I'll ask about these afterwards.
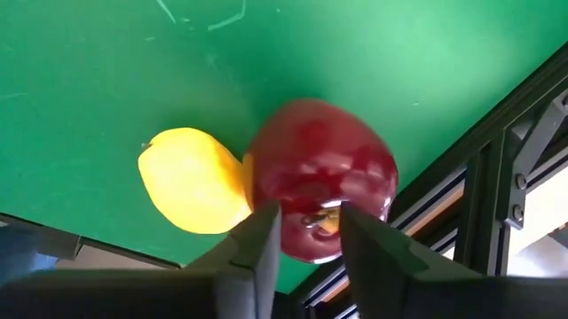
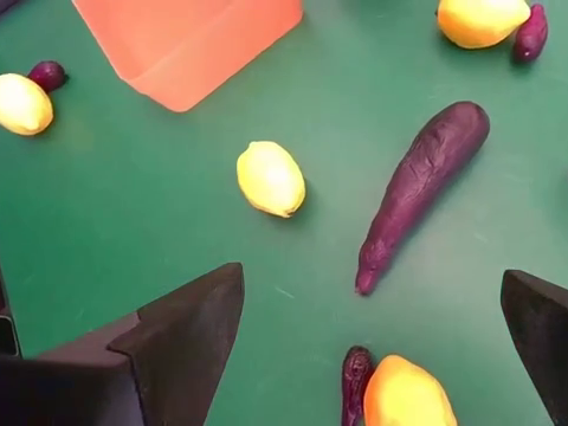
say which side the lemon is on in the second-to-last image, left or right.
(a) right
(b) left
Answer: b
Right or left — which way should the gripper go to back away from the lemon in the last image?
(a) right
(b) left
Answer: b
